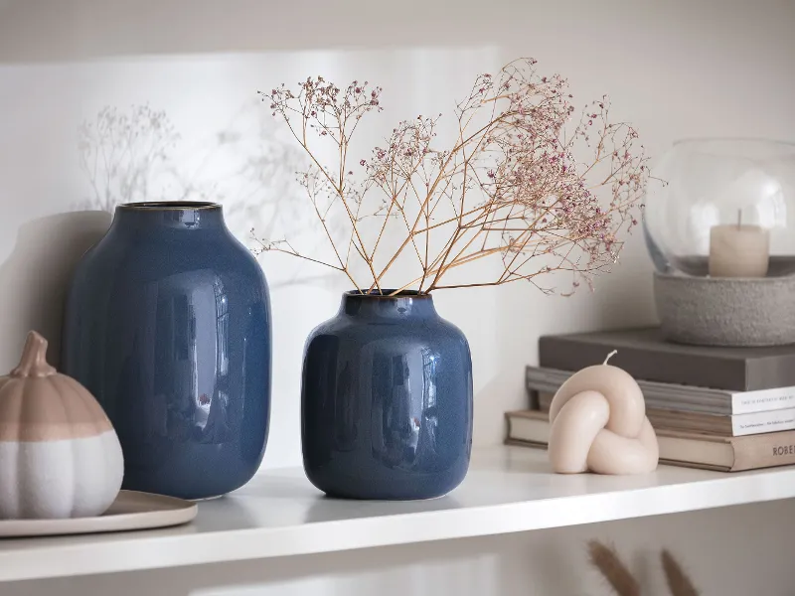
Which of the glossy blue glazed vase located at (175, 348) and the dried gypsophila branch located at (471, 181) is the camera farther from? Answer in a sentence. The dried gypsophila branch is deeper.
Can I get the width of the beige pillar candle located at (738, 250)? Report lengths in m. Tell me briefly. Roughly 0.05 m.
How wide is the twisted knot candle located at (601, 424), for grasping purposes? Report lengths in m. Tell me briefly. 0.09 m wide.
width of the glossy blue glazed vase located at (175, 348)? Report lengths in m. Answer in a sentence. I'd estimate 0.16 m.
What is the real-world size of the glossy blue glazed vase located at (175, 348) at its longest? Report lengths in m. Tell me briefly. around 0.22 m
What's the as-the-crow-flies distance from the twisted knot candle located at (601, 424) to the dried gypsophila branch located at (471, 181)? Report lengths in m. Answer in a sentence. It's about 0.26 m.
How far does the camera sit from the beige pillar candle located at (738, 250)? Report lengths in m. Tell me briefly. Depth: 1.56 m.
